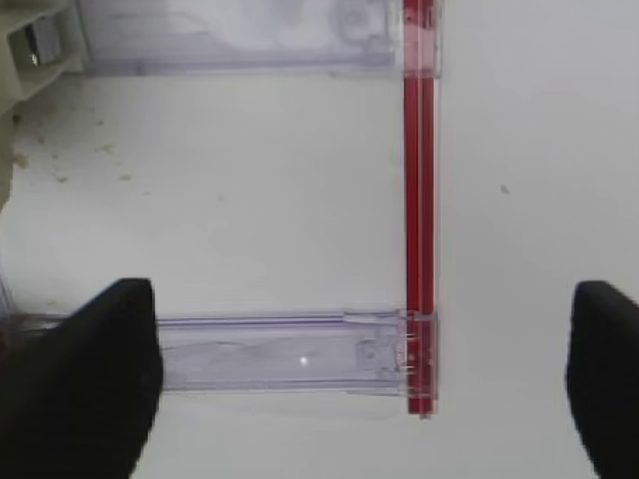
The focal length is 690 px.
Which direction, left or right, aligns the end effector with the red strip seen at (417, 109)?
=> right
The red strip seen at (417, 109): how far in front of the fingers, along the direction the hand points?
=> 0.122 m
